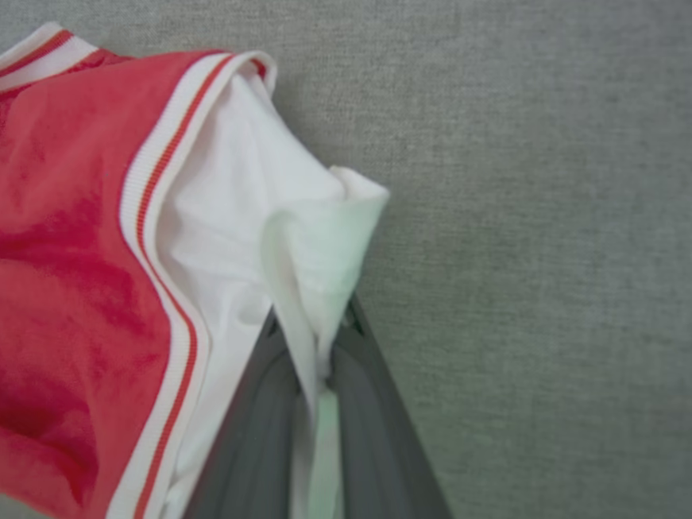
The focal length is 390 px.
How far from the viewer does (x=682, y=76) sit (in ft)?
0.383

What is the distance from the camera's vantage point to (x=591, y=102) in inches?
4.69

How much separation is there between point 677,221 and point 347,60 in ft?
0.358

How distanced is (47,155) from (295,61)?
3.85 inches

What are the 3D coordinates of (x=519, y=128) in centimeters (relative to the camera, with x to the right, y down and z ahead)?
(5.2, -4.0, 12.1)

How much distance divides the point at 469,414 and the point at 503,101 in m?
0.097

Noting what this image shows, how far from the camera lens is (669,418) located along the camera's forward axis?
0.379 feet

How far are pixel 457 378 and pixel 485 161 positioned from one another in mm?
67

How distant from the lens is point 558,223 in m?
0.120

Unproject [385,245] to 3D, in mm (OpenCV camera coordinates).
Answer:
(12, -5, 126)

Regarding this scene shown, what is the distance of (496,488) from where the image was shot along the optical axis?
4.88 inches

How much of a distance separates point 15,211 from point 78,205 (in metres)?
0.032

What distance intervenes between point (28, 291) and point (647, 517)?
0.217 meters

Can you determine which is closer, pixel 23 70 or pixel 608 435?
pixel 608 435

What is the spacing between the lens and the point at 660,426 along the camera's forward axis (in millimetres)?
116

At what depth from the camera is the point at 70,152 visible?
127 mm

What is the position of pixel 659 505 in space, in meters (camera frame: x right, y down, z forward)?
(0.090, 0.071, 0.116)

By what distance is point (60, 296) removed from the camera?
13.3 cm

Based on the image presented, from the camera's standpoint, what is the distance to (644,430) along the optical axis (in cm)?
11.6
